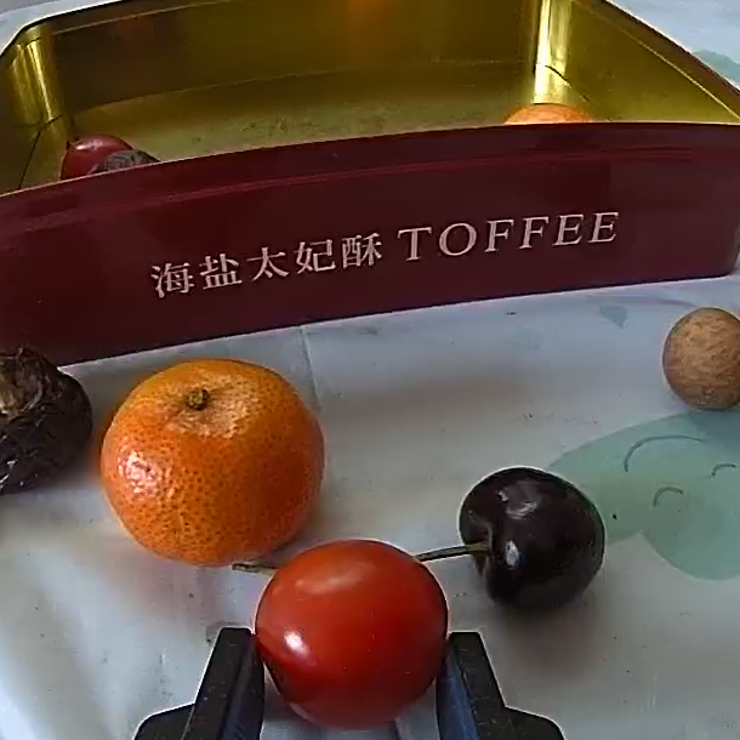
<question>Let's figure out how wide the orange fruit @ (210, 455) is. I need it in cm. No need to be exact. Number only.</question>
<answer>4</answer>
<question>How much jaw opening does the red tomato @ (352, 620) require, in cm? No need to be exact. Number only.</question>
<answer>3</answer>
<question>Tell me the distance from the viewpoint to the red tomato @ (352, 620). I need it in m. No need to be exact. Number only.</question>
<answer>0.11</answer>
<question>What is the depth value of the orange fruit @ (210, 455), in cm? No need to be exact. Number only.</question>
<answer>13</answer>
